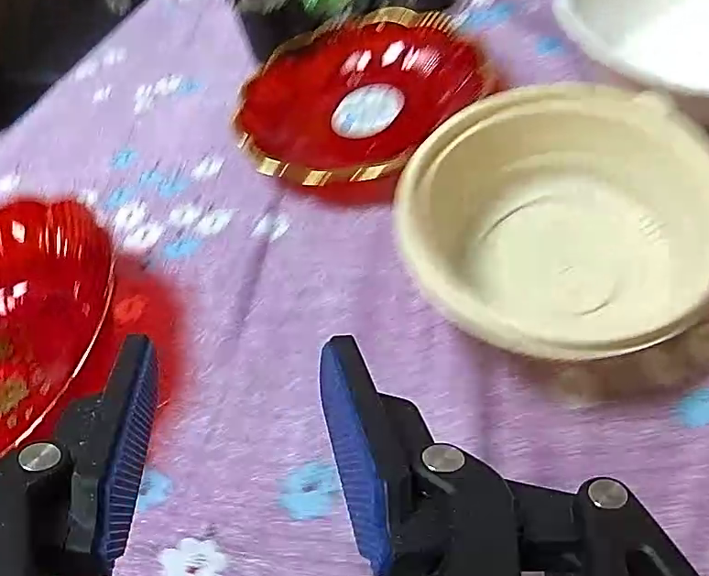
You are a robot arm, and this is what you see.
- What's the 3D distance the spot at pixel (638, 333) to the spot at pixel (615, 72)? Round it.
- 16 cm
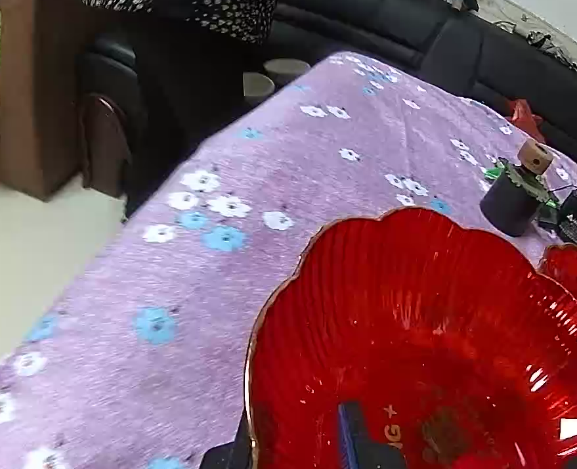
- What's the 3D distance the spot at pixel (170, 263) to the spot at pixel (187, 282)? Round it.
- 2 cm
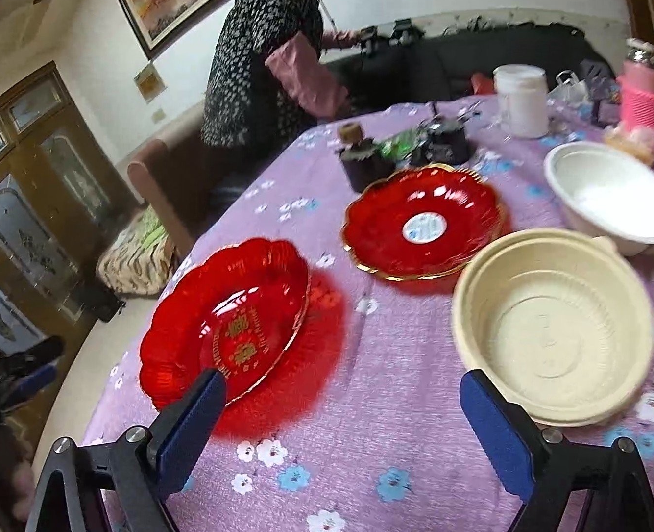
- What's the 3D distance the spot at pixel (149, 65) to the spot at pixel (391, 195)? Round it.
- 252 cm
